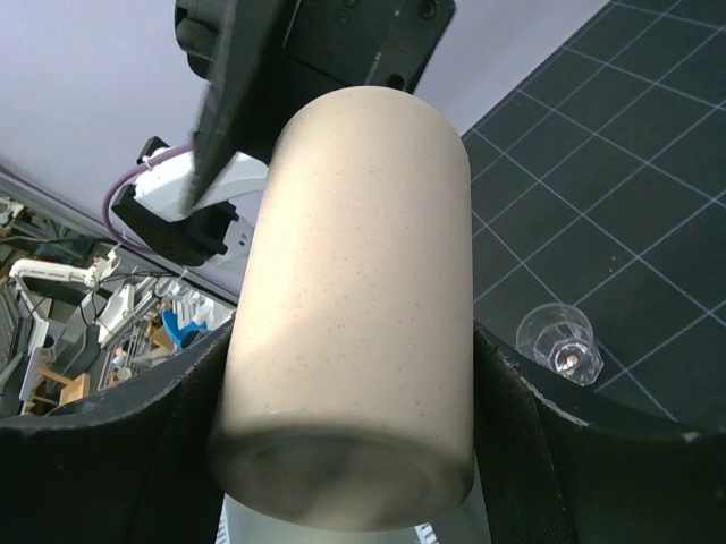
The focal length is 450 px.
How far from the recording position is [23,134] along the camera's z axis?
0.668 meters

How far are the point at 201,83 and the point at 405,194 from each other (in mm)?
698

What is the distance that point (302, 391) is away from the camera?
0.087 meters

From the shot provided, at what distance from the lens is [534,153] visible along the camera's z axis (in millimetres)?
743

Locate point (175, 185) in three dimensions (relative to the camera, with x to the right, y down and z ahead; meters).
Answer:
(-0.181, -0.082, 0.422)

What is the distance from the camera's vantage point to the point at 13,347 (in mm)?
704

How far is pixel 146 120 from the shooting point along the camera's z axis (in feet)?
2.330

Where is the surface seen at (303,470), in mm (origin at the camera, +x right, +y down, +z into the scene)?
(-14, 45, 99)

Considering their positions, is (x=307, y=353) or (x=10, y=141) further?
(x=10, y=141)

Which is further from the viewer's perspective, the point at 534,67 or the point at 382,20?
the point at 534,67

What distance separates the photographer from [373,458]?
0.303 ft

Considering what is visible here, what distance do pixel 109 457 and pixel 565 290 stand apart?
2.034ft

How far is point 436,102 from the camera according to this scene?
0.861 metres

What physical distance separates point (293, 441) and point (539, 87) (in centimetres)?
87.6

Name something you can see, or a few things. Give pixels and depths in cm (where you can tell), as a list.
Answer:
- tan tumbler (363,272): 10.4 cm
- clear glass (559,341)

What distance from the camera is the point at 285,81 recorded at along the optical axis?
199 millimetres

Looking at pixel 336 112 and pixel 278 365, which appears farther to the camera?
pixel 336 112

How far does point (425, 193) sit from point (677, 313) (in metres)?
0.517
